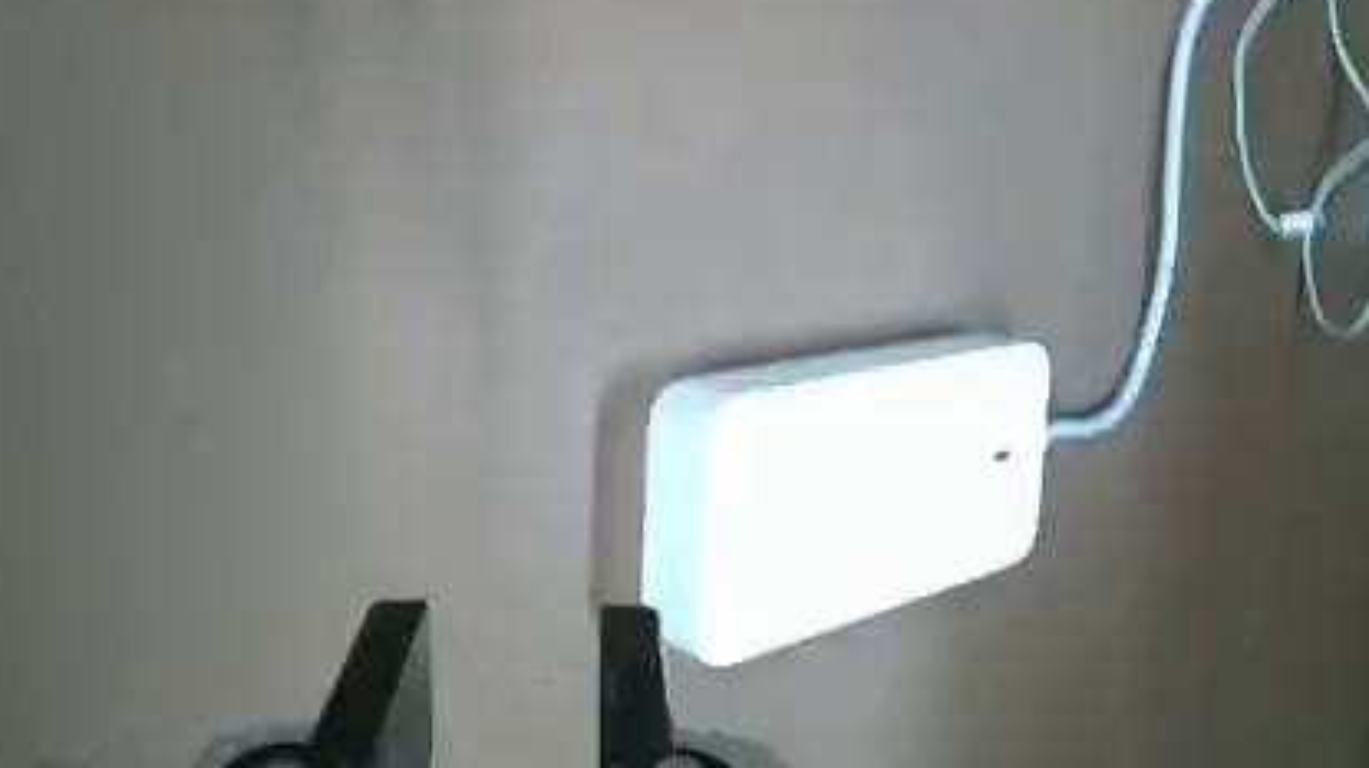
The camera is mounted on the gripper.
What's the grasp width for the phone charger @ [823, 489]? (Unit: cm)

about 9.2 centimeters

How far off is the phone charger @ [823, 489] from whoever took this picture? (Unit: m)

about 0.419 meters

